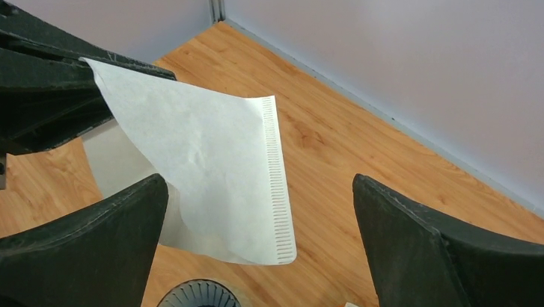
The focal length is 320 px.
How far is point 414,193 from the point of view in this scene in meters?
0.618

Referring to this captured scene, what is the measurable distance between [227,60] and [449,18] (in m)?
0.491

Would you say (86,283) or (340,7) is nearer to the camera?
(86,283)

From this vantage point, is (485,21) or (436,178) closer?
(485,21)

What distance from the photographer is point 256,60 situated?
80.7cm

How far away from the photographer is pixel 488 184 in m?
0.635

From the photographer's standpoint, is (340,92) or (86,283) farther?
(340,92)

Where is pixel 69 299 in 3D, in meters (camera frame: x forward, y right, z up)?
(0.072, -0.046, -0.033)

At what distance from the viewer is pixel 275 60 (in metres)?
0.809

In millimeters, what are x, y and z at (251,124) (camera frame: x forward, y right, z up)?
(183, -12, 17)

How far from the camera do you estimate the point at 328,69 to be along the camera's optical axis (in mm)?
768

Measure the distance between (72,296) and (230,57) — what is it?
78.8 centimetres

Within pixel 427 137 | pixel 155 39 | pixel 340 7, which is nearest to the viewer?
pixel 340 7

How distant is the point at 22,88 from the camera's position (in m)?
0.115

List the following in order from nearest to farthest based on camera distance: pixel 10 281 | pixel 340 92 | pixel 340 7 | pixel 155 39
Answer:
pixel 10 281, pixel 340 7, pixel 340 92, pixel 155 39

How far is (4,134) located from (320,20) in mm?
660

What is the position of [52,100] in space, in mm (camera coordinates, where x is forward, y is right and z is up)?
(143, -101, 24)

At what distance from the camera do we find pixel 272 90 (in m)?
0.750

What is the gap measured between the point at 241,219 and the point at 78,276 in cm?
7.9

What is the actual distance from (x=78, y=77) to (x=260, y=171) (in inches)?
3.65

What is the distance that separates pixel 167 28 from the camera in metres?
0.824

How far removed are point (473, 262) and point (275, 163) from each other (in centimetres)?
11.5

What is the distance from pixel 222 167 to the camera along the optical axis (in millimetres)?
154
